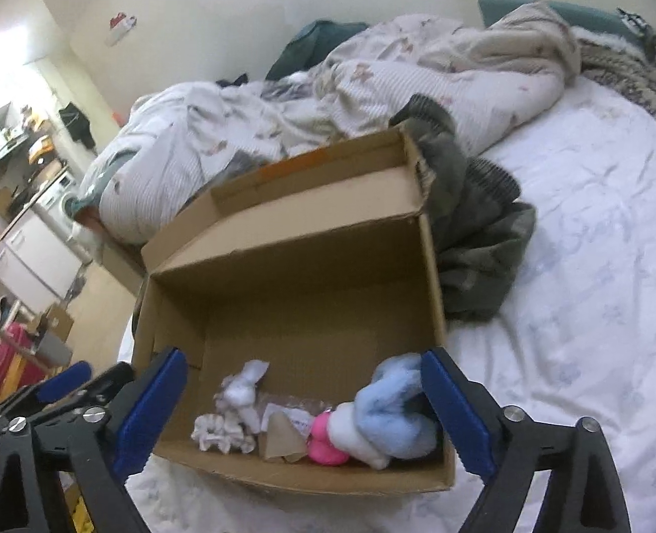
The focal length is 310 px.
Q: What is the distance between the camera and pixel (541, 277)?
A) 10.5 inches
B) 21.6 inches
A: A)
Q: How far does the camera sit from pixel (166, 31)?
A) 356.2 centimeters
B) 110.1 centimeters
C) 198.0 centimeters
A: B)
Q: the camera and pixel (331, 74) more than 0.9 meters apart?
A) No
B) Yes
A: A)
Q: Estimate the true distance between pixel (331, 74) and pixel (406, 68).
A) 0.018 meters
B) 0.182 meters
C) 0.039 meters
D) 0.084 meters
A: B)
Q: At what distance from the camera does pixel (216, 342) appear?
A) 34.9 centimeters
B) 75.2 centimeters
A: A)
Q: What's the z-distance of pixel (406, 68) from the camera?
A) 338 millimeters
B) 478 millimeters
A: B)
